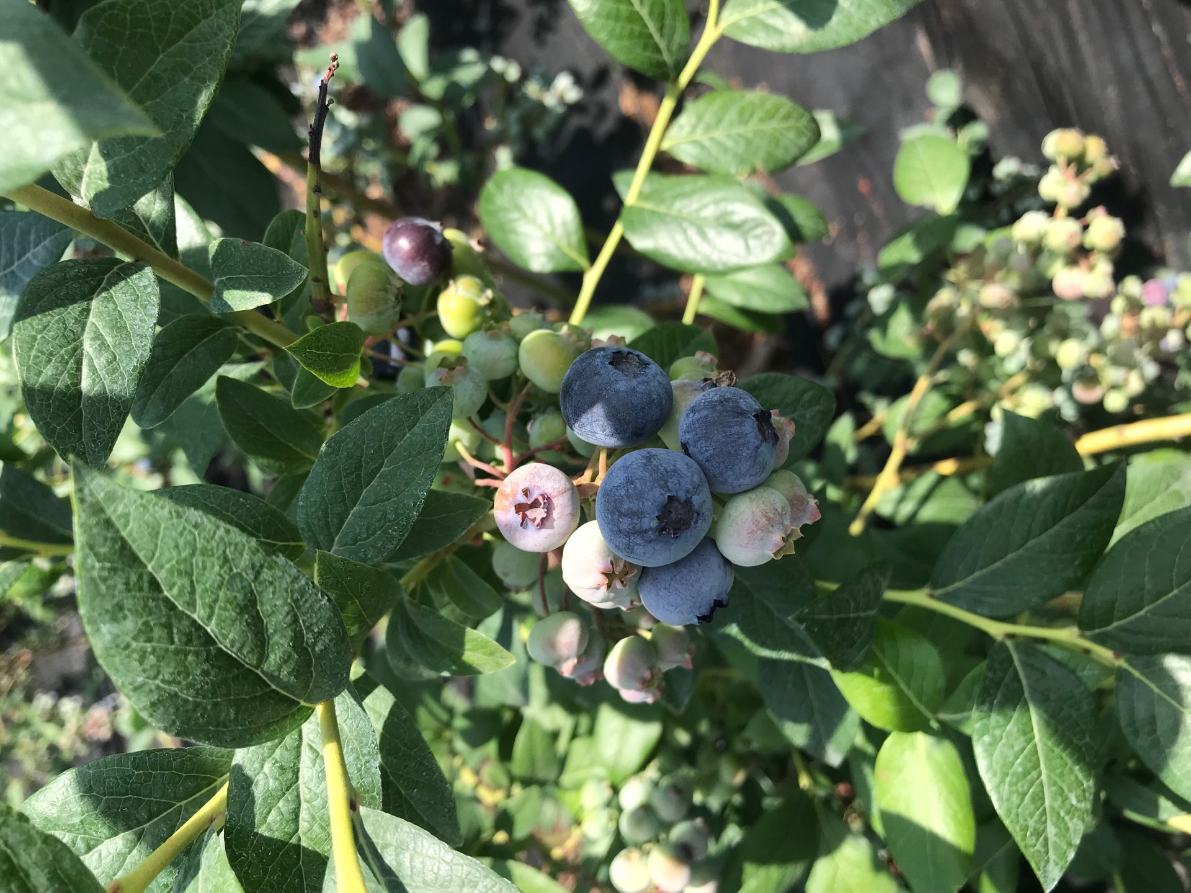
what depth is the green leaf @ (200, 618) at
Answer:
107 mm
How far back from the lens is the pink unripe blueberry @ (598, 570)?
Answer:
134 mm
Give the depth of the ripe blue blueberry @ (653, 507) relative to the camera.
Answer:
123 mm
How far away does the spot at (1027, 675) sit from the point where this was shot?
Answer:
174 mm
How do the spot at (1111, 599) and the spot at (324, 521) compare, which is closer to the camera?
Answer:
the spot at (324, 521)
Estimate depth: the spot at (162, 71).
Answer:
122 mm
